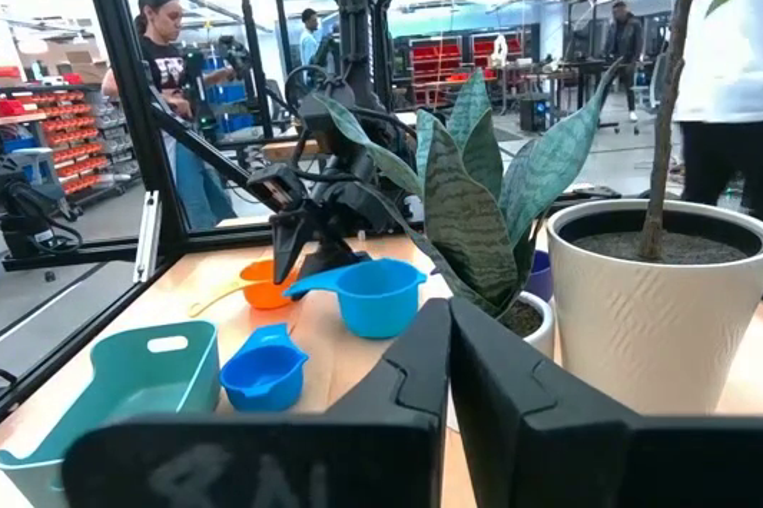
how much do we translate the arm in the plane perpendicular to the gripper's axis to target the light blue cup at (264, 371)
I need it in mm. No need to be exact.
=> Left 133 millimetres, down 187 millimetres
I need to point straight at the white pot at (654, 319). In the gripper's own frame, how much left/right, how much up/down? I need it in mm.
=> Right 132 millimetres, down 72 millimetres
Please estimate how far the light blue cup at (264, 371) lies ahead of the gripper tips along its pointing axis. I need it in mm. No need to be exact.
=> About 246 millimetres
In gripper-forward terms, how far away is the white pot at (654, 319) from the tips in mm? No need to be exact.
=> About 133 millimetres
